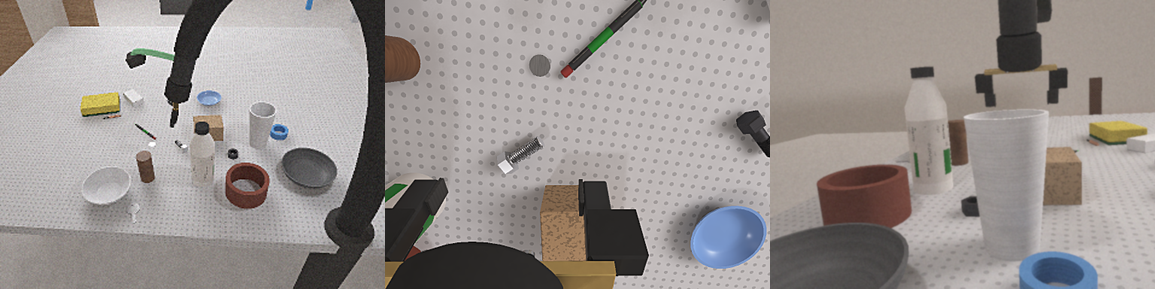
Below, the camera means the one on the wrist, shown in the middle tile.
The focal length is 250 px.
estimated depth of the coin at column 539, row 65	21.4 cm.
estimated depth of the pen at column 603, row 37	20.3 cm.
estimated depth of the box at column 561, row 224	21.1 cm.
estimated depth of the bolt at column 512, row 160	22.9 cm.
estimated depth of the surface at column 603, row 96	22.6 cm.
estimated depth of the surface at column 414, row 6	20.0 cm.
